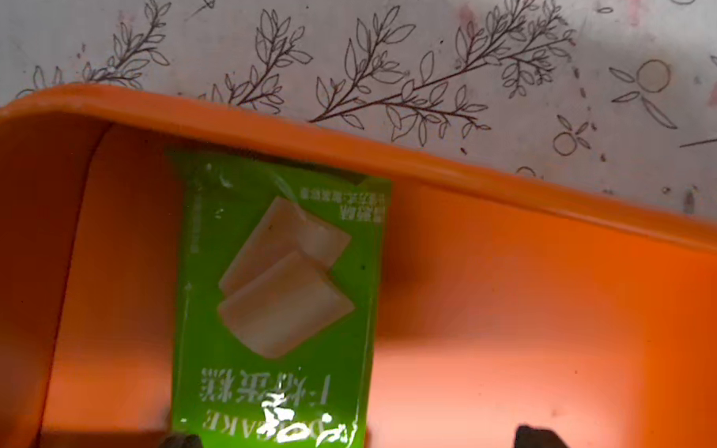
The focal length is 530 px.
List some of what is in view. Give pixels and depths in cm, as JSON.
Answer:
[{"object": "box", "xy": [609, 332], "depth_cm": 14.3}, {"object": "green cookie packet", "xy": [280, 323], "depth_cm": 11.5}]

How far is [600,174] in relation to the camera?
13.6 centimetres

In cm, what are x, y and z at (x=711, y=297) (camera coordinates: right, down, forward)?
(9.1, 1.7, 14.3)

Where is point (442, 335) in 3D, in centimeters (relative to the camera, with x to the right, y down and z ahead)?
(2.1, 2.5, 13.9)

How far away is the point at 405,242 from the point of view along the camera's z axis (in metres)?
0.13

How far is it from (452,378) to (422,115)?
0.06 metres

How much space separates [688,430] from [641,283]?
4.0cm

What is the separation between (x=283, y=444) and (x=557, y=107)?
3.84 inches

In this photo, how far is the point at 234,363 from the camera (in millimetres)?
116

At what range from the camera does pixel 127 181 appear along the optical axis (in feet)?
0.41

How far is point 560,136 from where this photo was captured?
13.4 cm

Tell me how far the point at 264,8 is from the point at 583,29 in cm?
7.9

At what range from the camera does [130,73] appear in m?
0.12

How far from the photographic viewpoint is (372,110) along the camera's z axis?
0.423 feet

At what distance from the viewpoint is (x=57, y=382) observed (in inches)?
5.25
